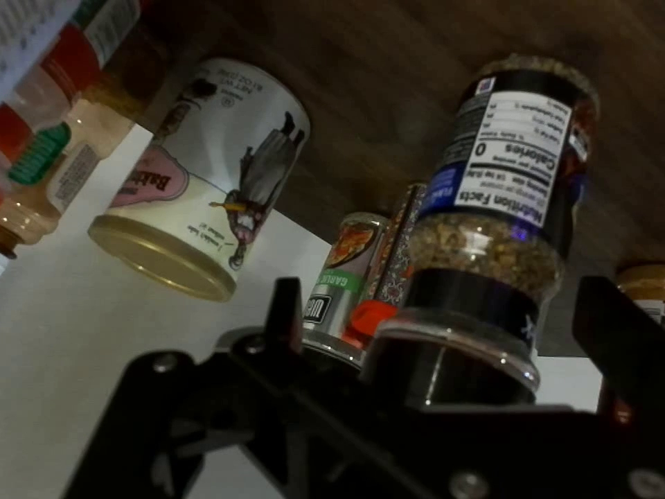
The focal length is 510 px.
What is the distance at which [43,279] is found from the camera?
0.398 meters

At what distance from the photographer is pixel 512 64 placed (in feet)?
0.594

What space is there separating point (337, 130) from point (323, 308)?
10.5cm

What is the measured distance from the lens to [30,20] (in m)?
0.119

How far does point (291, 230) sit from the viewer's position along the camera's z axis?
509 millimetres

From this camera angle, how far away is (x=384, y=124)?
0.814 ft

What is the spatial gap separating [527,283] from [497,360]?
0.027 meters

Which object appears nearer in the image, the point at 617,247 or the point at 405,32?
the point at 405,32

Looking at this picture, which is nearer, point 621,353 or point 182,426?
point 182,426

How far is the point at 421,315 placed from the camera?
153 mm

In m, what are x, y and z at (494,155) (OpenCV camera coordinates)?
(0.053, -0.031, 0.164)

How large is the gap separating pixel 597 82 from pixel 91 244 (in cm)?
38.0

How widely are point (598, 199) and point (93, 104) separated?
9.25 inches

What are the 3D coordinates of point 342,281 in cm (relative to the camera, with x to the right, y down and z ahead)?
(0.6, 2.0, 30.8)

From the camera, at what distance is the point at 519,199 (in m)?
0.156

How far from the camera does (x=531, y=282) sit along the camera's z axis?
153 mm

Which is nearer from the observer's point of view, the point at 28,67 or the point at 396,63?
the point at 28,67

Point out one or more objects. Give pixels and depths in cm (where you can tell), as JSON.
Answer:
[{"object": "red-capped container", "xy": [375, 315]}, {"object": "baking tin", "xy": [212, 166], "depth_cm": 22.2}, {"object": "spice bottle", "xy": [502, 166], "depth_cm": 16.1}, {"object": "garlic shaker", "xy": [343, 267], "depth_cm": 31.3}]
